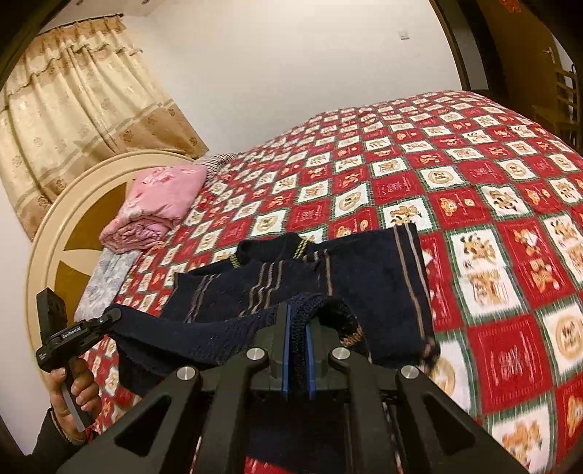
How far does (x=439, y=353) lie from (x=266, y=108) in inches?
79.13

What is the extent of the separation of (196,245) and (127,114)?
4.377ft

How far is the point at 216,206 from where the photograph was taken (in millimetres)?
780

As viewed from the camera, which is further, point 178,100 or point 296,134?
point 178,100

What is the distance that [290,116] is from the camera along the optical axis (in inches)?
69.01

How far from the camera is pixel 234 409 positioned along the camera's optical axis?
47mm

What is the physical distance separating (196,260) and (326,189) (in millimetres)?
372

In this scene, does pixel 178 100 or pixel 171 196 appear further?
pixel 178 100

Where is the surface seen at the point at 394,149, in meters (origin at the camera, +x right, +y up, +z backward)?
(0.267, 0.231, -0.509)

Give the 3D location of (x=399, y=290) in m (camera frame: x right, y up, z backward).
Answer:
(0.119, -0.058, -0.223)

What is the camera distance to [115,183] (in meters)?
0.979

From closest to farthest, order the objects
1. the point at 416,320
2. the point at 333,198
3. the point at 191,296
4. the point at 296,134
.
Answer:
the point at 416,320, the point at 191,296, the point at 333,198, the point at 296,134

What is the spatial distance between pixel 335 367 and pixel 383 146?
24.47 inches

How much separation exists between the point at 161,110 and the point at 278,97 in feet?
3.160

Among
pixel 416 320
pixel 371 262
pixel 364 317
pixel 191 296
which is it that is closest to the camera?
pixel 416 320

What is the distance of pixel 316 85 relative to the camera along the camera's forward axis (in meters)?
1.577

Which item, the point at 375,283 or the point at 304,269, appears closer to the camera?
the point at 375,283

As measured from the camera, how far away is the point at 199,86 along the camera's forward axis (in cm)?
155.0

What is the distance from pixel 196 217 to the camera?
799mm

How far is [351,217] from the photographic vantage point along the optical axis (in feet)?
1.296

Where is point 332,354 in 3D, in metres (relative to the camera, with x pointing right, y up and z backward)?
(0.015, -0.043, -0.073)

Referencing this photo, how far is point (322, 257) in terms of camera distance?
0.333 m

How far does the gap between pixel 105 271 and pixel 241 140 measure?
1.547 m
